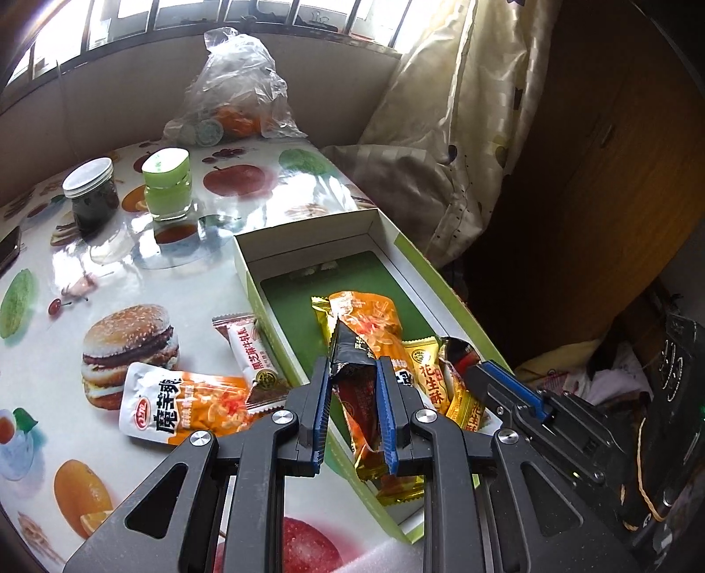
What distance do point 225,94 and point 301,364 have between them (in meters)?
0.391

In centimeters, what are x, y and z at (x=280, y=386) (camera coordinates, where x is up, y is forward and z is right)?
(-5.7, 15.9, -4.4)

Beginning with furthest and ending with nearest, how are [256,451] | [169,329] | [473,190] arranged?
[473,190] > [169,329] > [256,451]

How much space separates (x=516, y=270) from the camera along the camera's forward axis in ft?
2.551

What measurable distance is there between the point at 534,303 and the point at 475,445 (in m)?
0.888

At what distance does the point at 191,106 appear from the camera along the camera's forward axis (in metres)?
0.286

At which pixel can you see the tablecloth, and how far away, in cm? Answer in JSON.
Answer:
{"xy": [132, 273], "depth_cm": 18.6}

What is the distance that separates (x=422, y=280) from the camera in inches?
9.62

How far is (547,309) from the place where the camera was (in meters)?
0.712

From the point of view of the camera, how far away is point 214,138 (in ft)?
1.120

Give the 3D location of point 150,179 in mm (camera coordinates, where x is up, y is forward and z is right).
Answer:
(112, 189, -193)

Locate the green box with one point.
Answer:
(265, 309)

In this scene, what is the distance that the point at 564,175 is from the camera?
528 mm

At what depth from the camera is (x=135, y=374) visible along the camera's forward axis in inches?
5.40

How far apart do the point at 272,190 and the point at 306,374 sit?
0.229 meters

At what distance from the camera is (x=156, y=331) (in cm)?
16.7

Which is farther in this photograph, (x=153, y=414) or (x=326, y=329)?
(x=326, y=329)

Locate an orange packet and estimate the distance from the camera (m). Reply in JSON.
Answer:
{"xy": [365, 318], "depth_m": 0.191}

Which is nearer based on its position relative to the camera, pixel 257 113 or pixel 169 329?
pixel 169 329

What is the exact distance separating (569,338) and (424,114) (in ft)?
2.631
